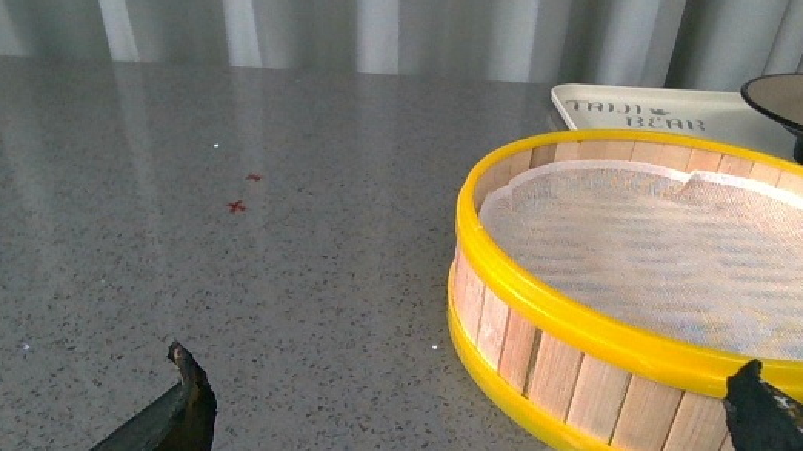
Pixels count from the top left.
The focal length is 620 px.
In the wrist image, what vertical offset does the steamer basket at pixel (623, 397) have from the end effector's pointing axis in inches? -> down 3.2
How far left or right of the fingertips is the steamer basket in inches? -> right 2.6
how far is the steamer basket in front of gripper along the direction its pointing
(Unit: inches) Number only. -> 3.4
